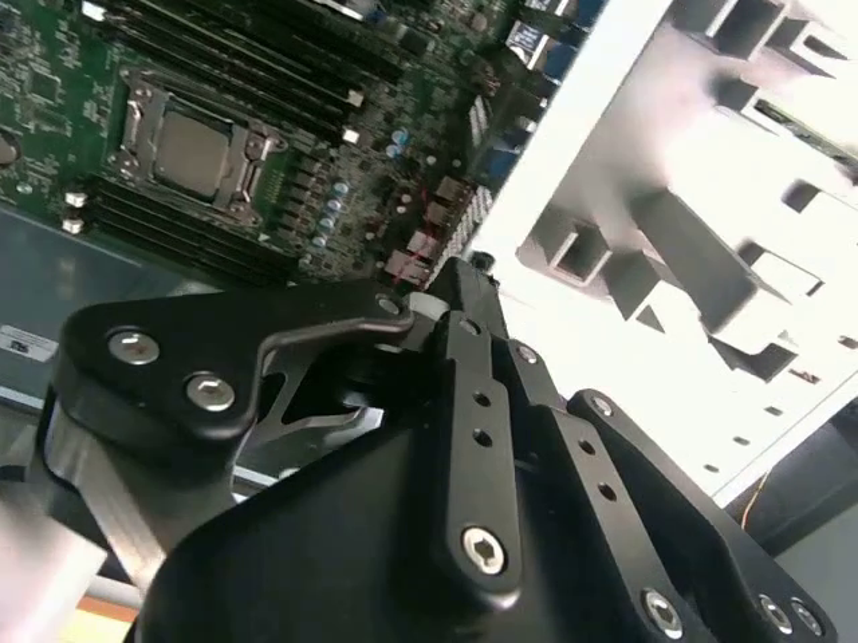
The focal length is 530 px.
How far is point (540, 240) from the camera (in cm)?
37.0
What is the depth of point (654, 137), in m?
0.330
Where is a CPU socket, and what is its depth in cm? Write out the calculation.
Location: (195, 153)
Edges: (125, 124), (262, 170)
Apparent size = √((262 − 125)² + (170 − 124)²) = 145 px
True size ≈ 8.5 cm
Distance = focal length × true size ÷ apparent size = 530 × 8.5 ÷ 145 = 31.1 cm
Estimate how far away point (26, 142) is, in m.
0.333
